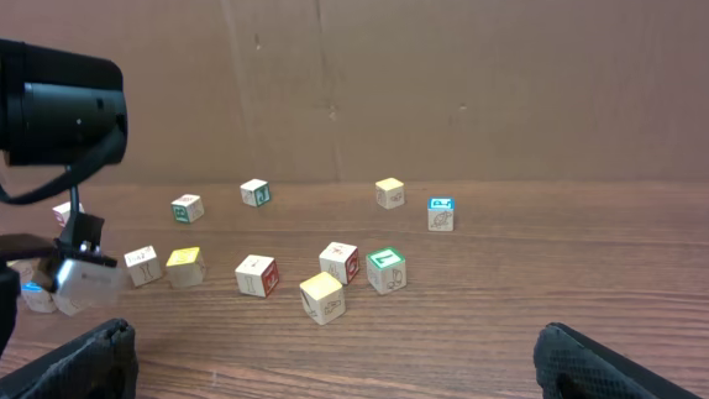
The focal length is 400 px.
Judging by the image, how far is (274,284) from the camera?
1.373 ft

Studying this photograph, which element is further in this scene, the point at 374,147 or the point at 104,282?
the point at 374,147

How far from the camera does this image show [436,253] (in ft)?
1.464

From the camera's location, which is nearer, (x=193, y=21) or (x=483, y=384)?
(x=483, y=384)

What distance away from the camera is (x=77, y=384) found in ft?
0.237

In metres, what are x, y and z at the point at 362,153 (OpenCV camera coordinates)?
(0.012, -0.072, 0.633)

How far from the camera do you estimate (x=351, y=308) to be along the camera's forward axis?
0.379m

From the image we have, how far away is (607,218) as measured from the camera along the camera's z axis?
1.579ft

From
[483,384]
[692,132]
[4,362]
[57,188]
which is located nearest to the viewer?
[57,188]

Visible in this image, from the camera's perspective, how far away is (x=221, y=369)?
32.5 cm

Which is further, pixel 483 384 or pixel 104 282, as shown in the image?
pixel 483 384

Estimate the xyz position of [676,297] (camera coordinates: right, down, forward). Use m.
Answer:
(0.281, 0.085, 0.354)

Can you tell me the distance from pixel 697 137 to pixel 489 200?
28.3cm

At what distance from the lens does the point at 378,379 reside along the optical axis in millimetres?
304

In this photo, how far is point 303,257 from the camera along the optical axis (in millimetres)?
465

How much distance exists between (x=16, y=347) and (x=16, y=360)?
0.068 feet

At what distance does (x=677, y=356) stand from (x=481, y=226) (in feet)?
0.732

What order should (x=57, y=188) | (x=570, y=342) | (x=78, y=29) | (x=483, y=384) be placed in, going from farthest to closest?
1. (x=78, y=29)
2. (x=483, y=384)
3. (x=57, y=188)
4. (x=570, y=342)

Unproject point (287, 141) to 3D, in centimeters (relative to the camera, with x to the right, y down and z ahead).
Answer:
(-11.0, -9.4, 64.9)

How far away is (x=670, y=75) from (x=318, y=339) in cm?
53.8

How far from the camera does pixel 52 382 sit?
0.216 feet

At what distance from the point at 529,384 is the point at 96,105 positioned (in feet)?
1.120

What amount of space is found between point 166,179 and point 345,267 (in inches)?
19.40
